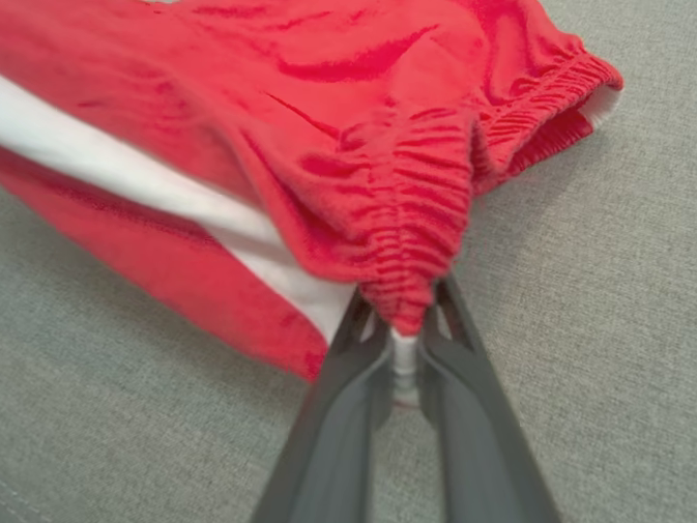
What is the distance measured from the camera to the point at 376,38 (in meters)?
0.251

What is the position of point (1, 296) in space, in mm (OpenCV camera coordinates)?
(-147, 15, 224)

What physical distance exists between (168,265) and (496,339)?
104mm

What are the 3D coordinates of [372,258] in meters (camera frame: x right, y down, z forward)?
(0.004, -0.001, 0.086)

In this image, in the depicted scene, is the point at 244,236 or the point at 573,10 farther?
the point at 573,10

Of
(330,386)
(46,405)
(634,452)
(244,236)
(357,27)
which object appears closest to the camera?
(330,386)

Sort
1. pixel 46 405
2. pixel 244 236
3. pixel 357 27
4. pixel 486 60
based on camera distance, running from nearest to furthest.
1. pixel 244 236
2. pixel 46 405
3. pixel 486 60
4. pixel 357 27

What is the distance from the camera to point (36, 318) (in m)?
0.214

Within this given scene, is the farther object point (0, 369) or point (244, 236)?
point (0, 369)

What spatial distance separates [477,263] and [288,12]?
202mm

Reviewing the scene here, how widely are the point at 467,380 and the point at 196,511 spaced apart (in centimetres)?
13.0

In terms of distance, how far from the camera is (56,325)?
0.685ft

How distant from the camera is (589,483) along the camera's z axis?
13.9cm

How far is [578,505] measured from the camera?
0.138 m

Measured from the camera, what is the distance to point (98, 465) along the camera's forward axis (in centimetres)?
18.0

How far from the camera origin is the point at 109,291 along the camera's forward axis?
0.210 m

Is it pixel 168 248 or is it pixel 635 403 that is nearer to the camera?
pixel 168 248

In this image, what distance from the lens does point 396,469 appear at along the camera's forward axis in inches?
6.02

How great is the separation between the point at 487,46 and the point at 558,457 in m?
0.189

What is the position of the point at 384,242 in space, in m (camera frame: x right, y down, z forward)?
(0.006, -0.003, 0.086)

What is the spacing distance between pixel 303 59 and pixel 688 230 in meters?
0.184

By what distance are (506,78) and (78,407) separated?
21.3cm

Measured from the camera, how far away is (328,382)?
74mm
